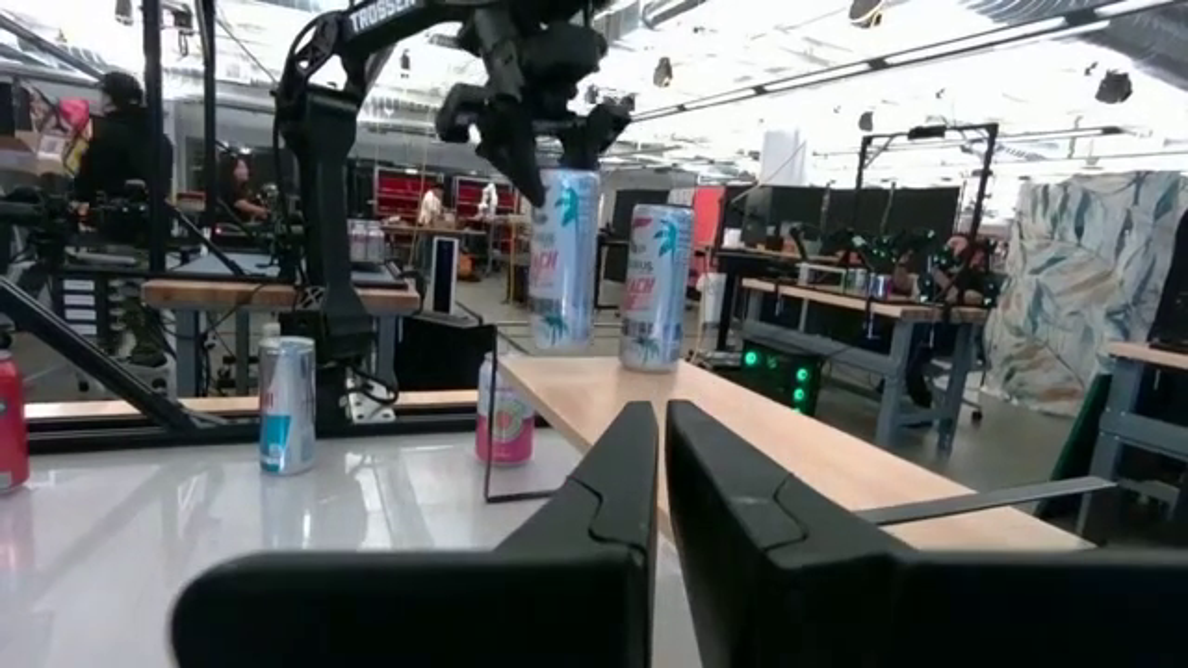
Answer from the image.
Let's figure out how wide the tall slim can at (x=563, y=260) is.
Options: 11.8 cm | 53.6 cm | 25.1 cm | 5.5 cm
5.5 cm
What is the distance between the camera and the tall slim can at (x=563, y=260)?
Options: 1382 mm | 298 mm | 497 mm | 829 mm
497 mm
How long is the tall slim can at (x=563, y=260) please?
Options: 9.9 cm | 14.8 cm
14.8 cm
